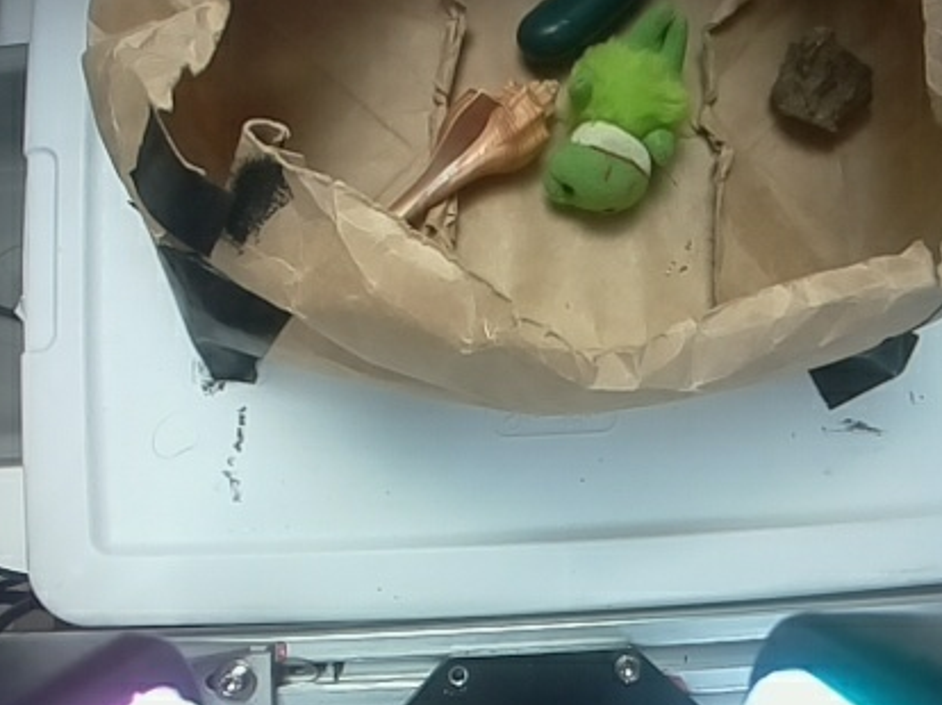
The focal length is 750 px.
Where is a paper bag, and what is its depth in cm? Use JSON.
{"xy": [294, 17], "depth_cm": 29.1}
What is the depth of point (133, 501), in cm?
28.3
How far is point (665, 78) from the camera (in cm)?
26.3
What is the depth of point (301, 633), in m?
0.279
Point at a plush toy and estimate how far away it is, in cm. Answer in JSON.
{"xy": [629, 92], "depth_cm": 26.2}
